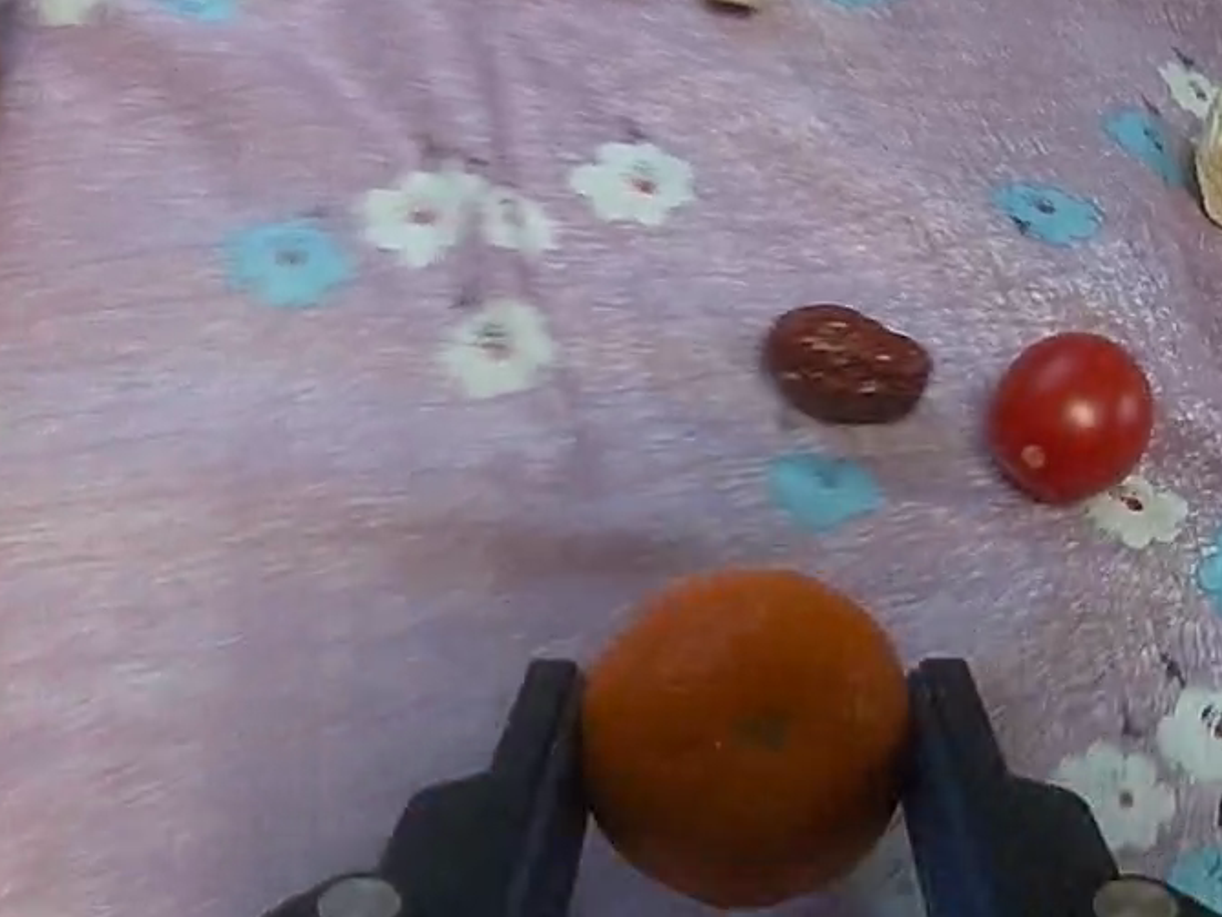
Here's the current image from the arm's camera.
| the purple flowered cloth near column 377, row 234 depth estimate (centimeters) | 20.2 |
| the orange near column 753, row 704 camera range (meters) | 0.103 |
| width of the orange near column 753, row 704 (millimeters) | 32 |
